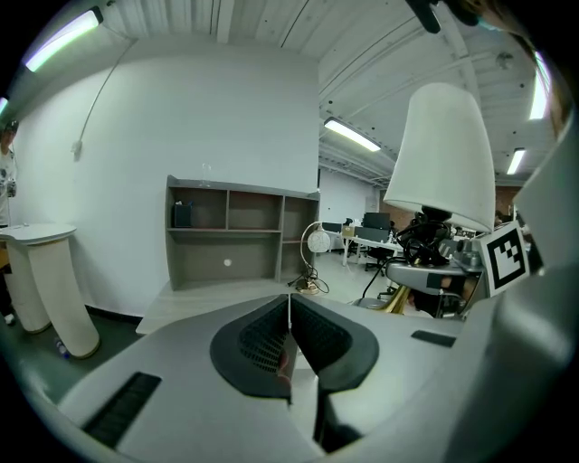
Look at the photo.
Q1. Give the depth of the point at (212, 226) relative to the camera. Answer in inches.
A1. about 29.3 in

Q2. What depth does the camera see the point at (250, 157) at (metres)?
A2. about 0.800 m

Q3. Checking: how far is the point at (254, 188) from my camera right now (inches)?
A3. about 32.4 in

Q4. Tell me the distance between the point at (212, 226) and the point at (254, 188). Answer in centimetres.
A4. about 34.8 cm

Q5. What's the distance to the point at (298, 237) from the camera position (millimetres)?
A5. about 1003 mm

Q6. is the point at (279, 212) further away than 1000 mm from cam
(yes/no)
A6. no

